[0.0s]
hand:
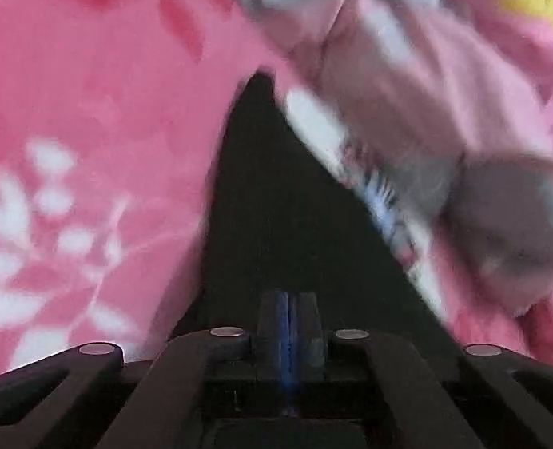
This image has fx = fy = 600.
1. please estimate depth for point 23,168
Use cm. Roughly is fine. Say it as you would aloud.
sixteen centimetres
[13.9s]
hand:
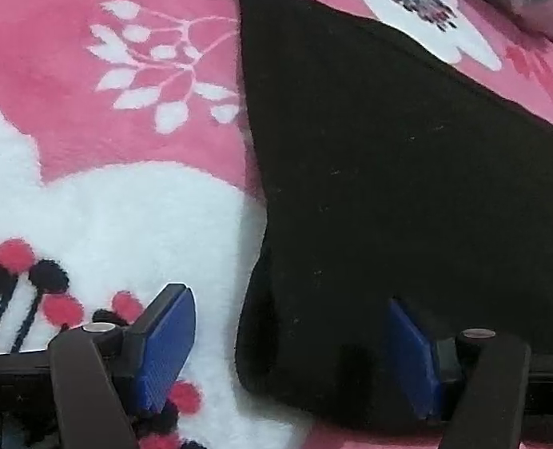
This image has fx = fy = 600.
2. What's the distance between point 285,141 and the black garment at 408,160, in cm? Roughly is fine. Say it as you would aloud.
seven centimetres
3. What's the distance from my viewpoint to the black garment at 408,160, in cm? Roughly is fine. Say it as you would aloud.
twenty-six centimetres
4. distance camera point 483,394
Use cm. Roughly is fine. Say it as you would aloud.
eight centimetres
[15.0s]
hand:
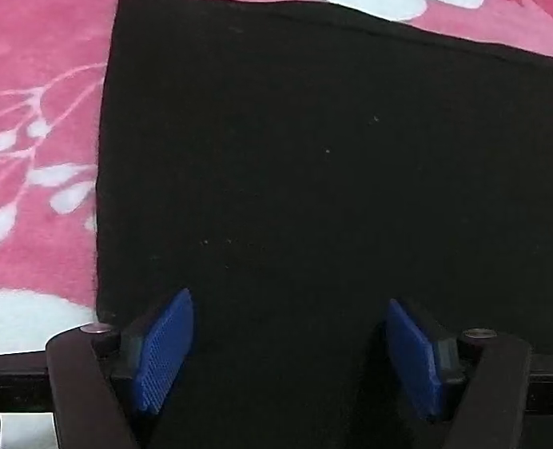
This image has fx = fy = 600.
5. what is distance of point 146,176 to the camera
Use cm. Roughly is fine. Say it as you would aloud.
twenty centimetres
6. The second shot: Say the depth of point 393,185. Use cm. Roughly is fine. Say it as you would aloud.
twenty-four centimetres
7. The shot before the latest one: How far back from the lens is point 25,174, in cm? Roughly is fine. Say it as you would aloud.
fifteen centimetres
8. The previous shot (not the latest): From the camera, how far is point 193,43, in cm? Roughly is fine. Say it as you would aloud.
twenty-five centimetres
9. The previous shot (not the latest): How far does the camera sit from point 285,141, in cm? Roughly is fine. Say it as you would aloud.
twenty-two centimetres
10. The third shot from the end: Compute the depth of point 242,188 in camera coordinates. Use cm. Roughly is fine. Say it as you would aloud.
twenty-seven centimetres
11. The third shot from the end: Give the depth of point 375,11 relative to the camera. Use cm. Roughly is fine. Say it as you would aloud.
forty-three centimetres
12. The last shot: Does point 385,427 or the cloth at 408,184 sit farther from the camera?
the cloth at 408,184
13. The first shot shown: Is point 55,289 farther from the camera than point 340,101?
no
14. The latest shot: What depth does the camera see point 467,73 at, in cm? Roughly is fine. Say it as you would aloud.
thirty-two centimetres
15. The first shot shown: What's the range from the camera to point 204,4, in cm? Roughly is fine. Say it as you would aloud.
thirty-seven centimetres
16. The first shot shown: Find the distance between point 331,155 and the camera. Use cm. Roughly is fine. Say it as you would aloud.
forty-four centimetres
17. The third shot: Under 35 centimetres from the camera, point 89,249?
yes
